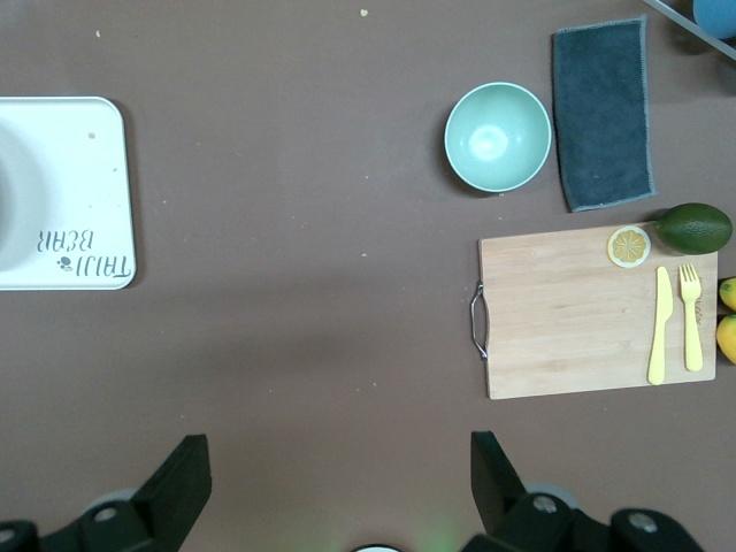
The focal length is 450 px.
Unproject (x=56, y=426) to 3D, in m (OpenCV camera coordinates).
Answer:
(-0.487, 0.230, 0.684)

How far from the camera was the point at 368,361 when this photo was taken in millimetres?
657

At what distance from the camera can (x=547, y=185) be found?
61.4 cm

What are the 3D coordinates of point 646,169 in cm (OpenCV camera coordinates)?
(38.0, -14.9, 60.6)

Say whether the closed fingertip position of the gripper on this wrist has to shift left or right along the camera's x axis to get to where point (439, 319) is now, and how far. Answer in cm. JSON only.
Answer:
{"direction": "right", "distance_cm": 11.1}

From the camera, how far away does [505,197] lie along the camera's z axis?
617 mm

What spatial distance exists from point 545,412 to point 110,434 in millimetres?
667

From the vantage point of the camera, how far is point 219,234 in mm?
631

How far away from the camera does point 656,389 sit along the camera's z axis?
655 mm

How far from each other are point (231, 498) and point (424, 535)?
0.311 metres

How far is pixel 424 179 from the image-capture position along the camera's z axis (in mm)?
614

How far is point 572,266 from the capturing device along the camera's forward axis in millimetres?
621

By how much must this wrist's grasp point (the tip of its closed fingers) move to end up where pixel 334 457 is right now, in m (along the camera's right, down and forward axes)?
(-0.045, 0.216, 0.519)

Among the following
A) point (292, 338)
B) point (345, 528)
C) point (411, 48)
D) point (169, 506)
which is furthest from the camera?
point (345, 528)

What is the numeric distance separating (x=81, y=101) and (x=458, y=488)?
2.565 feet

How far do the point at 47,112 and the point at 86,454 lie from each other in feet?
1.684

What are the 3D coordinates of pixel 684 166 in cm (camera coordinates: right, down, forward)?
(43.3, -15.4, 60.7)

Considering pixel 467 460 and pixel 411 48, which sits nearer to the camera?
pixel 411 48

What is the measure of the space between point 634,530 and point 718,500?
813mm

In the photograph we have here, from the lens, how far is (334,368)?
65.9 centimetres

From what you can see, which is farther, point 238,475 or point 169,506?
point 238,475

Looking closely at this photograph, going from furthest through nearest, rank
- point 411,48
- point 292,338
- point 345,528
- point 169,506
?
point 345,528, point 292,338, point 411,48, point 169,506

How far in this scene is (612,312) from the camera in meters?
0.631

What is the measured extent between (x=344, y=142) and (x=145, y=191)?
0.289m

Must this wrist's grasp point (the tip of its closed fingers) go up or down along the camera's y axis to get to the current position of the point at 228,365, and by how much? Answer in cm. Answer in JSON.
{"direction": "down", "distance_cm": 7.1}

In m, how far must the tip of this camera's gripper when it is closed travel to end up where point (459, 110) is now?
0.497

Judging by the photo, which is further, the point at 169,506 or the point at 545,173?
the point at 545,173
